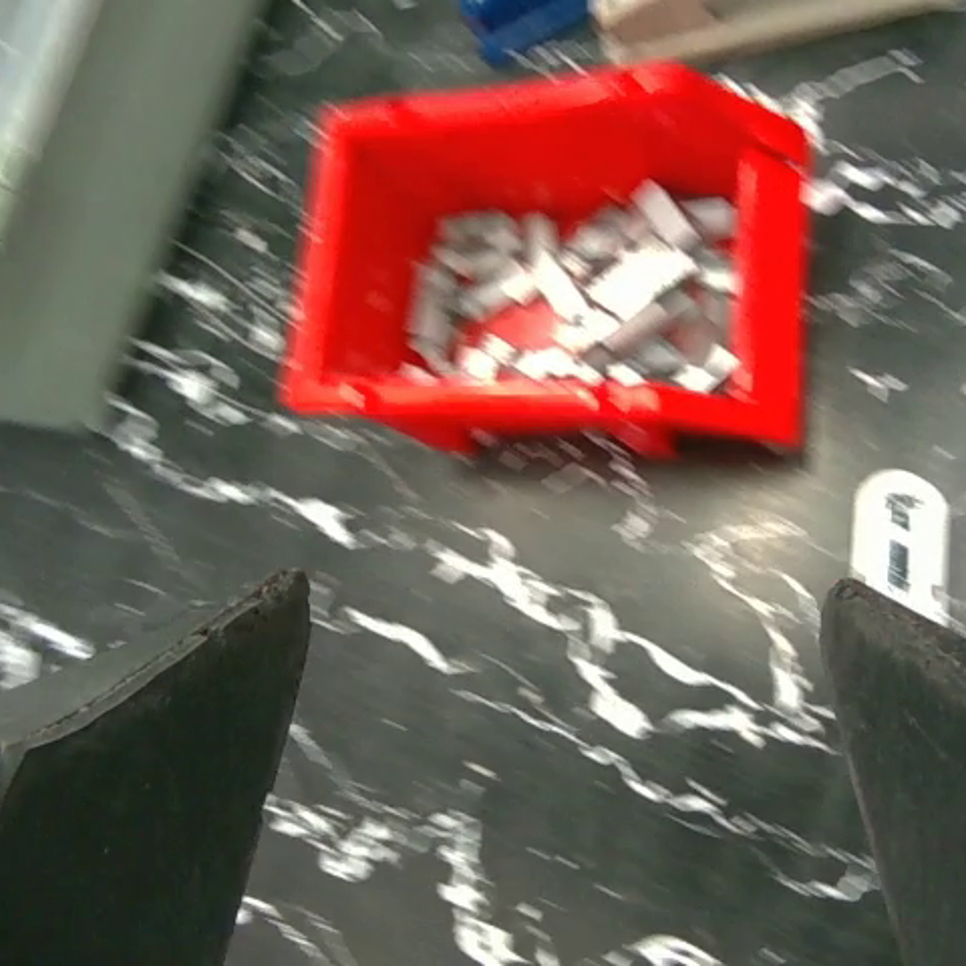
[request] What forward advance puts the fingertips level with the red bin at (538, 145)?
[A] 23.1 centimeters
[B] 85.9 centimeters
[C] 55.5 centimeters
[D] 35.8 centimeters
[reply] A
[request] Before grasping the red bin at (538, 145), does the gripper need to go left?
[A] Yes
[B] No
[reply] A
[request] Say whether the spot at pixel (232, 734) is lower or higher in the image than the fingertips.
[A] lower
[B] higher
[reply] A
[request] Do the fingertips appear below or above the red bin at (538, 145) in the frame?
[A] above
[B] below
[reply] B
